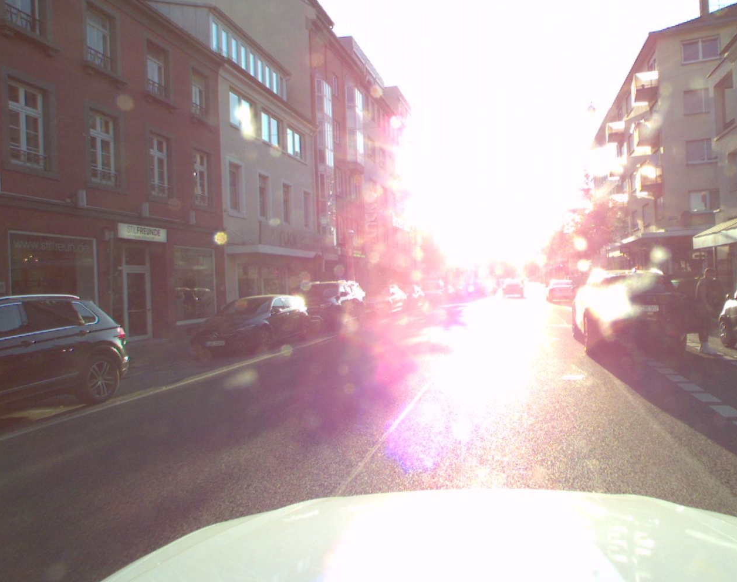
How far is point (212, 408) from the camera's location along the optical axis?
809 cm

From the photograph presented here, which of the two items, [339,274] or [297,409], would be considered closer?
[297,409]

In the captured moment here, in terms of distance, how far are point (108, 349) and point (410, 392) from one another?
16.6ft

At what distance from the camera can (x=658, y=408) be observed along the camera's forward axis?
6098mm

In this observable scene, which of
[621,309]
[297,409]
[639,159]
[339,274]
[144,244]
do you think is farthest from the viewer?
[639,159]

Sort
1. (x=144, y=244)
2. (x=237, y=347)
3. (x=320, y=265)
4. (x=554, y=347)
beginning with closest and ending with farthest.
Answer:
(x=554, y=347)
(x=237, y=347)
(x=144, y=244)
(x=320, y=265)

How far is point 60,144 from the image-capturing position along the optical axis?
1519 centimetres

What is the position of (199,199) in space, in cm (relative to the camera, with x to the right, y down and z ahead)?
(-565, -316, 2110)

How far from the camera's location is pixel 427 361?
10.7 metres

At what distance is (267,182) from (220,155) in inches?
163

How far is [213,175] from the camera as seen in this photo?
2151 centimetres

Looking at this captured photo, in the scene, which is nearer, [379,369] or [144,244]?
[379,369]

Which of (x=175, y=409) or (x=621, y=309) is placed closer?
(x=175, y=409)

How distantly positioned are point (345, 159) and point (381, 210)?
469cm

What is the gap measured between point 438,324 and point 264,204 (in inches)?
419

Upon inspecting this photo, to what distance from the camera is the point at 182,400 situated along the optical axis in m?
9.03

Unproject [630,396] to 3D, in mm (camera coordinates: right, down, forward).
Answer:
(3286, 1309, 6693)

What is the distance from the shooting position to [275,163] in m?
26.7

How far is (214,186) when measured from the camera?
21534 mm

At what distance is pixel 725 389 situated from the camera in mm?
6936

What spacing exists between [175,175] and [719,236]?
64.7ft

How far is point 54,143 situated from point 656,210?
33.4m

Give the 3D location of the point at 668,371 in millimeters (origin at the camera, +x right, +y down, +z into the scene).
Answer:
(4787, 1281, 8431)
